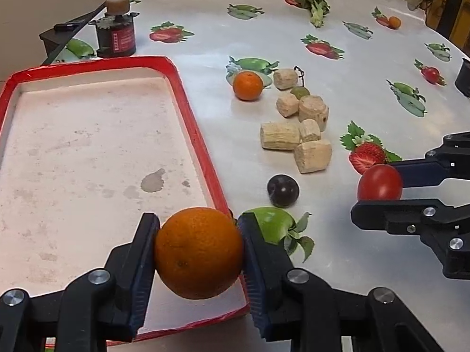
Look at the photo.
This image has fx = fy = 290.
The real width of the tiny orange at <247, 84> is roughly 37 millimeters.
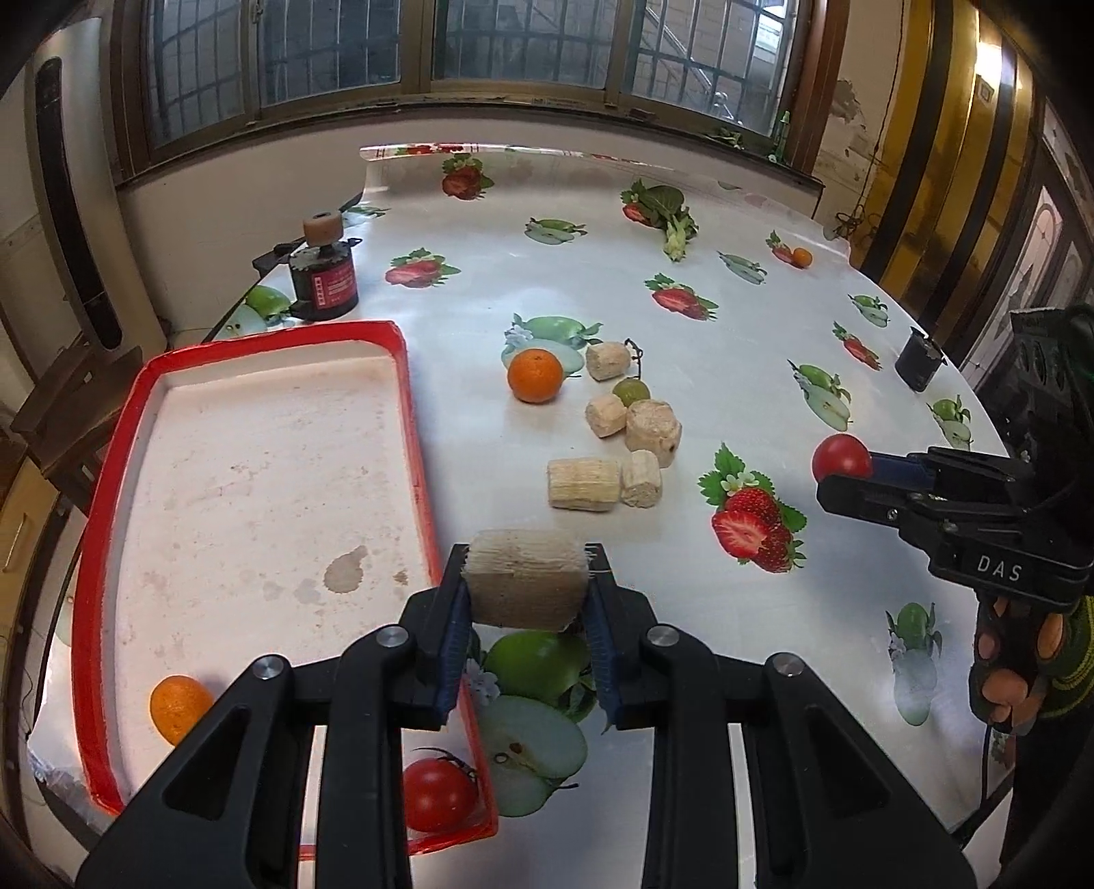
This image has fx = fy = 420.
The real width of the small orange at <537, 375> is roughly 37 millimeters.
